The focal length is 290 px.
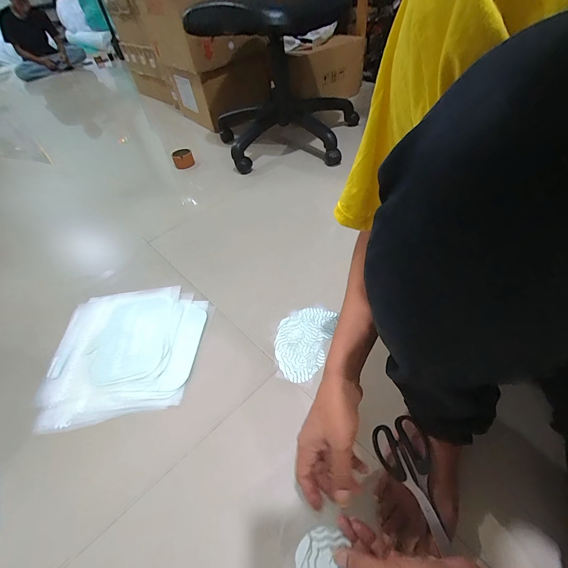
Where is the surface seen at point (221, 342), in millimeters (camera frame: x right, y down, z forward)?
(-133, 125, 630)

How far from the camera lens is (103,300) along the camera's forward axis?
72.9 cm

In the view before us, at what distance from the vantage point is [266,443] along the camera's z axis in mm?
483

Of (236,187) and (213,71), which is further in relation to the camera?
(213,71)

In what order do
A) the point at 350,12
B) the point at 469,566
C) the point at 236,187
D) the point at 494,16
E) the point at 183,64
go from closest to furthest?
the point at 494,16
the point at 469,566
the point at 236,187
the point at 183,64
the point at 350,12

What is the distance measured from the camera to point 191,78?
1246 millimetres

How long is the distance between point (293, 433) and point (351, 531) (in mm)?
170

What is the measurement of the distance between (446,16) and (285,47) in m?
1.438

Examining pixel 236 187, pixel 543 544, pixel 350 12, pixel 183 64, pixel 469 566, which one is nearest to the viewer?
pixel 469 566

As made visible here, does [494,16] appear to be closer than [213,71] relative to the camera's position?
Yes

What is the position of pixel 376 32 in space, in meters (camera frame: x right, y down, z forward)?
(0.520, -1.412, 1.646)

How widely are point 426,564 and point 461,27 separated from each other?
41.6 centimetres

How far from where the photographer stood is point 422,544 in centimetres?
36.2

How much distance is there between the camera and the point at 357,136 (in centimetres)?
132.3

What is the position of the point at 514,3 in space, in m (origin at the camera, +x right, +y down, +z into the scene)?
(0.119, -0.144, 0.151)

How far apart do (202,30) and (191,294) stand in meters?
0.866

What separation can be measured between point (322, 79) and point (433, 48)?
1.602 meters

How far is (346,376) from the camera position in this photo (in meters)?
0.371

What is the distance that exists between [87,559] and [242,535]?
0.218 m

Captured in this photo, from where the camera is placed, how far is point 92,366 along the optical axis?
60.5 centimetres

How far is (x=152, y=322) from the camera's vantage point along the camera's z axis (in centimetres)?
66.9

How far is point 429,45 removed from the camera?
0.625 ft

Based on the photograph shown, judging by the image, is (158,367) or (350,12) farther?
(350,12)
